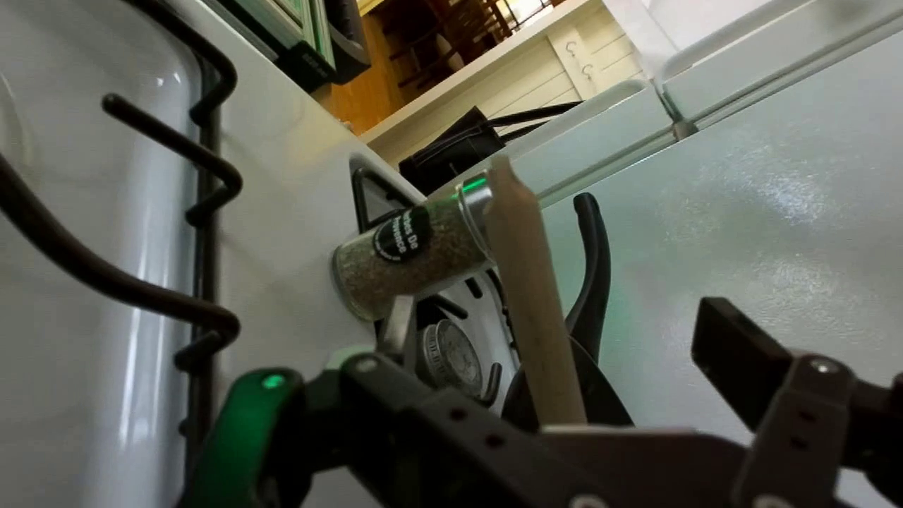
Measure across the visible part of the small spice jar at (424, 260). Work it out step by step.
Real span: about 4.1 cm
Opposite edges: (401, 213), (439, 290)
Span in pixels = sqrt((439 - 401)^2 + (290 - 213)^2) = 86 px
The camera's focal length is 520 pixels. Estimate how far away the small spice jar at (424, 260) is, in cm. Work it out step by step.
Distance from the camera = focal length * real span / span in pixels = 520 * 4.1 / 86 = 24.8 cm
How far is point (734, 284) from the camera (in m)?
0.509
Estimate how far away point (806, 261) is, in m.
0.486
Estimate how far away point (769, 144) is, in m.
0.538
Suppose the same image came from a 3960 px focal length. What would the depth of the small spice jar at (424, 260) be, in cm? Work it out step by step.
Distance from the camera = focal length * real span / span in pixels = 3960 * 4.1 / 86 = 188.8 cm
